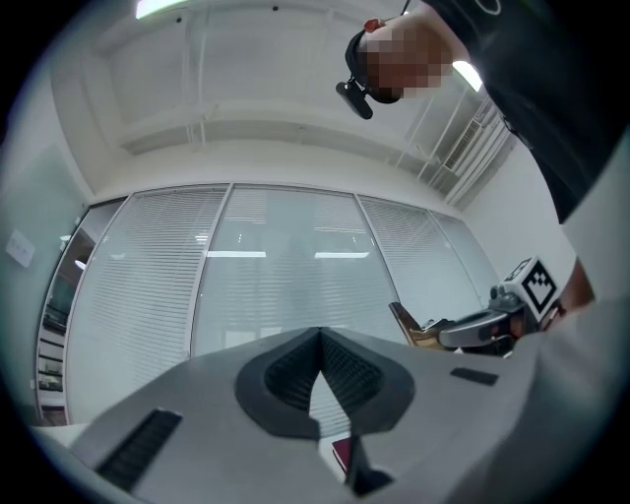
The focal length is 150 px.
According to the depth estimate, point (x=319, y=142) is 1.87 m from the camera.
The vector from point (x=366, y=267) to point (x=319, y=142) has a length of 1.96 m.
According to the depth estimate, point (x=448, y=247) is 1.27 m from the camera.
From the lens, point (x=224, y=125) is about 1.48 m away.
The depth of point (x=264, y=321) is 0.61 m.
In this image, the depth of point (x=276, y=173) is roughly 1.30 m.
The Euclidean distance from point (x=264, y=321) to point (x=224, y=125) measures 2.43 m.
